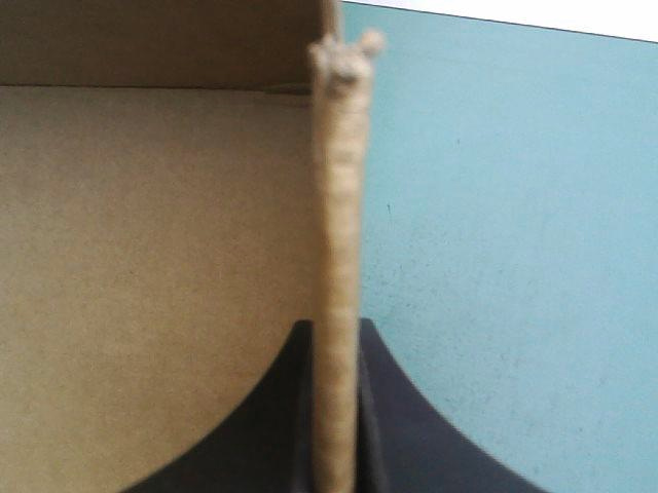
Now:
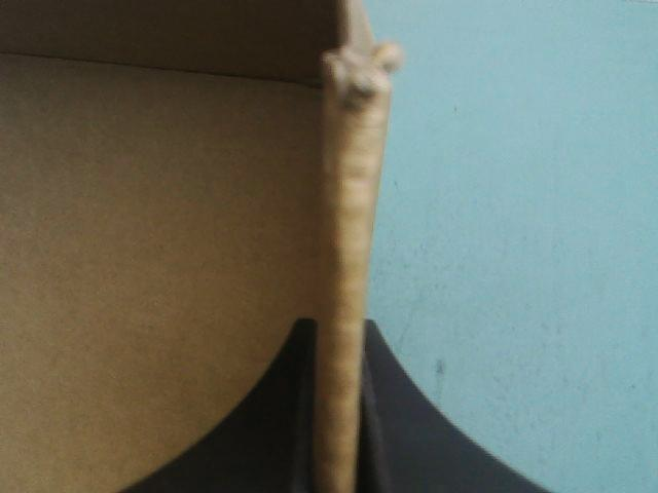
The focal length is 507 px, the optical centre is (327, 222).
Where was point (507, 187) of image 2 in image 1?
[493, 220]
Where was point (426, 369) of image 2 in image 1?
hidden
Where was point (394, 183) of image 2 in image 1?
[386, 206]
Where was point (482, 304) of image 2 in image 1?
[449, 327]
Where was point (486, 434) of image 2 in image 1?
hidden
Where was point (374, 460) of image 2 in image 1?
on the gripper
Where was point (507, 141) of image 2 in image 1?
[501, 176]
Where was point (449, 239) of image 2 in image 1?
[429, 263]
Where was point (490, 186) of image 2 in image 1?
[477, 218]
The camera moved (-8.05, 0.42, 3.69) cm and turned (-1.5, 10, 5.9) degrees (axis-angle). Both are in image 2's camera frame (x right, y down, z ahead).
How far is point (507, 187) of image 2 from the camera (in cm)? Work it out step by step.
Same point in image 1: (493, 220)
Lens distortion: small
Without the rotation = (493, 220) rotated by (1.5, -10, -5.9) degrees = (398, 195)
Parallax in x = 398 - 507 = -109 px
Pixels from centre = 398 - 327 = 71 px
Depth = (focal length * move right - pixels from centre * move ahead) / parallax = (507 * (-8.05) - 71 * 3.69) / (-109) = (-4081.35 - 261.99) / (-109) = -4343.34 / (-109) = 39.8 cm
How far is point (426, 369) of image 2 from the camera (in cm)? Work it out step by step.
Same point in image 1: hidden, so can't triangulate
Depth: about 35.5 cm
